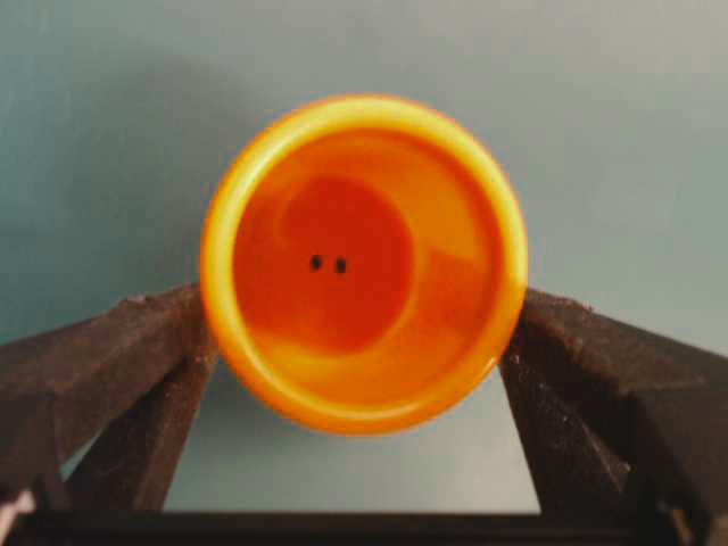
the spot at x=221, y=218 ↔ the spot at x=240, y=147 distance (cm) = 7.3
sensor-to-spot at x=416, y=65 distance (cm) = 19.8
distant one of the spot at x=221, y=218, the spot at x=405, y=19 = spot at x=405, y=19
depth of the spot at x=204, y=112 (cm) = 18.5
the spot at x=377, y=476 z distance from camera (cm) = 19.2
camera-to-spot at x=240, y=147 distance (cm) = 18.7
